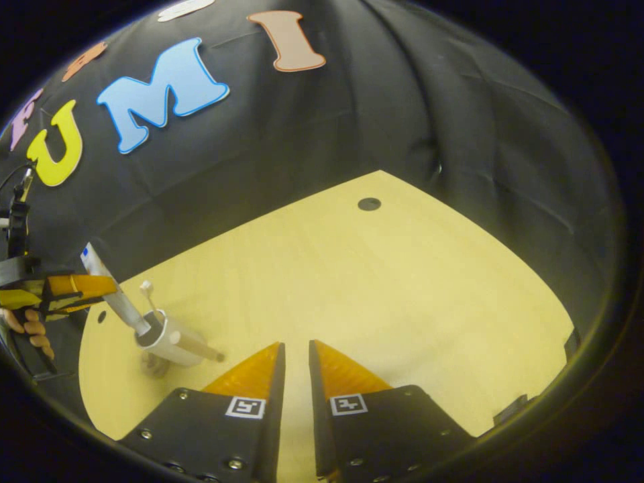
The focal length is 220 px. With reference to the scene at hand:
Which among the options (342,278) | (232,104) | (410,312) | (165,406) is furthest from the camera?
(232,104)

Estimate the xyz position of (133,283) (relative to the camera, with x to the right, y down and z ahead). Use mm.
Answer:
(-513, 118, 430)

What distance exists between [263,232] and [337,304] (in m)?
0.281

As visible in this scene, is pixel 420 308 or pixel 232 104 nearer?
pixel 420 308

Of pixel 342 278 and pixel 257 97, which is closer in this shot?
pixel 342 278

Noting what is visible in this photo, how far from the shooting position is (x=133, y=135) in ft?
1.087

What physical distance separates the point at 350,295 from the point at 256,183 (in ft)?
1.309

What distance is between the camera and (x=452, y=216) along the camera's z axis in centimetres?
40.1

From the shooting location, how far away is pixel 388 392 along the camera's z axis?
72mm

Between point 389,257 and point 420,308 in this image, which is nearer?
point 420,308

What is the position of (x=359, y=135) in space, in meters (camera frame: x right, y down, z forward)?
(0.118, -0.344, 0.566)

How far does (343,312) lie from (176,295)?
34.2 cm

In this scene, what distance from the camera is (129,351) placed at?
24.7cm

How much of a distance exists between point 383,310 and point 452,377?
0.144m

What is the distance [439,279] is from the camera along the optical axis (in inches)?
11.52

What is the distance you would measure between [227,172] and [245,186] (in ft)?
0.218

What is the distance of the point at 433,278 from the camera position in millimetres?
296

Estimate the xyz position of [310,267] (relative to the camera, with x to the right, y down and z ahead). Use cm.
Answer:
(-1.9, 4.9, 37.0)

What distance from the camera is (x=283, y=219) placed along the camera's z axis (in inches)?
20.53

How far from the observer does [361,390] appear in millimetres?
80

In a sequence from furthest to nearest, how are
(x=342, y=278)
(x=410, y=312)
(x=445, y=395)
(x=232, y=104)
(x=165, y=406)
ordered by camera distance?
(x=232, y=104), (x=342, y=278), (x=410, y=312), (x=445, y=395), (x=165, y=406)

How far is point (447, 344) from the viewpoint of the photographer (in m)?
0.212

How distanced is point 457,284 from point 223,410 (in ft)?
1.075
